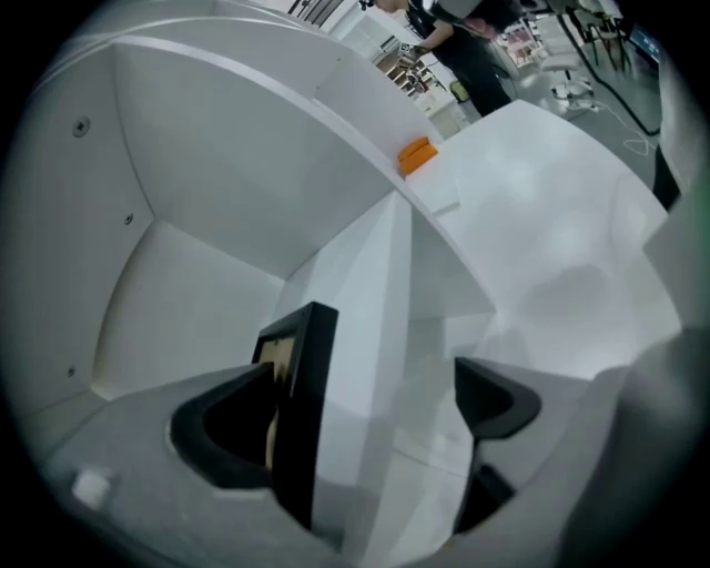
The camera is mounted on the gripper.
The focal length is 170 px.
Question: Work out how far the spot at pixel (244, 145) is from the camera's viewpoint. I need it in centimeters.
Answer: 7.0 cm

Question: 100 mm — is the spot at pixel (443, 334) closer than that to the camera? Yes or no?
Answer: no

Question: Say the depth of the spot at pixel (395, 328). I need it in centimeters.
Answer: 6.1 cm

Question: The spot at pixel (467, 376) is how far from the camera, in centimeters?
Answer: 7.6 cm

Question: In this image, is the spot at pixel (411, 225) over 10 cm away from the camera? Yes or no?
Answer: no

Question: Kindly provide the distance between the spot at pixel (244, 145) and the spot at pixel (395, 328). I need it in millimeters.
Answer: 128 mm

